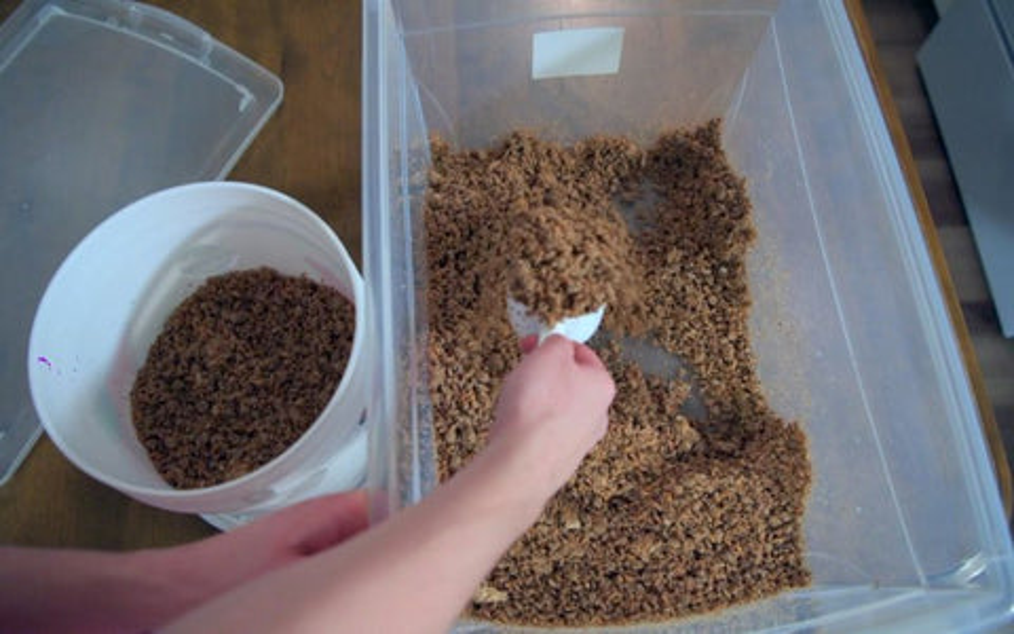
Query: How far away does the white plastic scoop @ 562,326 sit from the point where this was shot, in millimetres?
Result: Looks like 673 mm.
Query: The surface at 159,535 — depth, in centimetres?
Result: Looks like 72.3 cm.
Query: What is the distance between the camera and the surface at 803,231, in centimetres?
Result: 76.4 cm.
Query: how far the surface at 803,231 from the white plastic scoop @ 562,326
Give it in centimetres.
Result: 24.5 cm or so.
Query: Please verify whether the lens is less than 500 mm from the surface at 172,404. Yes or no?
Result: no
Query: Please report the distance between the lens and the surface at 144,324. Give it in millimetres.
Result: 731 mm from the camera.
